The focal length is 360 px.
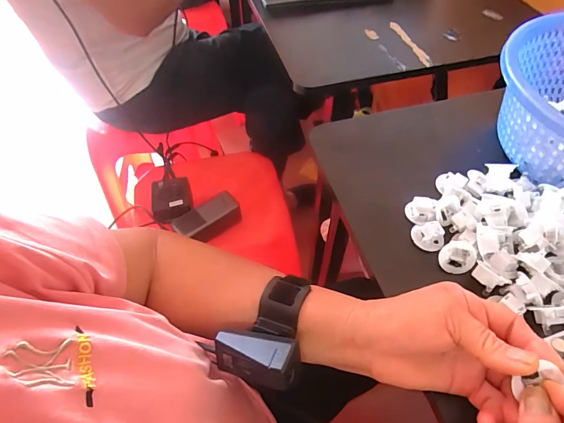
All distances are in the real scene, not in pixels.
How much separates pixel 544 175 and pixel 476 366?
234 millimetres

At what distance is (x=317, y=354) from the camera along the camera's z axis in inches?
11.60

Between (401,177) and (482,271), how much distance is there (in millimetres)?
133

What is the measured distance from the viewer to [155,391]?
212 millimetres

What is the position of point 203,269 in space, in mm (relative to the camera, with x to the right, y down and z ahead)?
(-73, 54, 338)

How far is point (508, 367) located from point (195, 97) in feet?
2.825

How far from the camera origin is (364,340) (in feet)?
0.884

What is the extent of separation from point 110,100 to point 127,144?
0.522ft

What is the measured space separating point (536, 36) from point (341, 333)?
435 millimetres

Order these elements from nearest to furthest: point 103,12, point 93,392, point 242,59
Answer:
1. point 93,392
2. point 103,12
3. point 242,59

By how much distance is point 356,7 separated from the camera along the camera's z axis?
0.704 meters

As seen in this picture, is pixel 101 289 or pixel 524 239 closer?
pixel 101 289

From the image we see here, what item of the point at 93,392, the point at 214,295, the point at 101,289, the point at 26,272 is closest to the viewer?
the point at 93,392

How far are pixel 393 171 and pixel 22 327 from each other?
36.6 cm

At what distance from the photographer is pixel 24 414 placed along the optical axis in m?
0.160

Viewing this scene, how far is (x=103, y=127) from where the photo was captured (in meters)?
0.875

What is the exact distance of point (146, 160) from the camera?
4.585 ft

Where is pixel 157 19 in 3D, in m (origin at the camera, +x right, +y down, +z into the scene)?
(-0.218, -0.337, 0.635)

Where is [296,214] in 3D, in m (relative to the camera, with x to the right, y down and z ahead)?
(0.045, 0.010, 1.103)

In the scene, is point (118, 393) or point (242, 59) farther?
point (242, 59)

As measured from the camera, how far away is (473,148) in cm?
45.0

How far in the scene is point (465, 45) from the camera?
2.512 feet

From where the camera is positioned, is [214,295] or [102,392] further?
[214,295]
